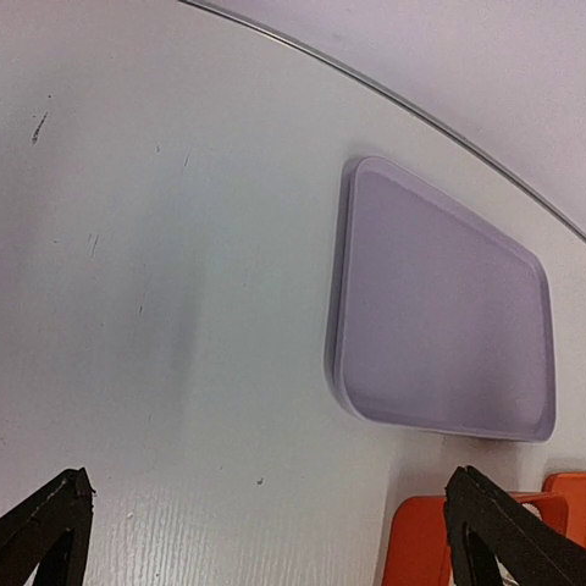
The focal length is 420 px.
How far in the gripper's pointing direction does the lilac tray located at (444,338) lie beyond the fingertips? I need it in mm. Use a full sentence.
Only counting the approach direction, the lilac tray is forward of the fingertip plane by 218 millimetres.
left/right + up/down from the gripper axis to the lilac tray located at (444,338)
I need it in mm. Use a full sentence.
Aligning the claw with the lilac tray located at (444,338) in the tool frame takes 149 millimetres right and 93 millimetres down.
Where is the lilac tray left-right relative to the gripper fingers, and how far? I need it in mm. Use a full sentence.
Measured left/right from the fingertips, the lilac tray sits 149 millimetres right.
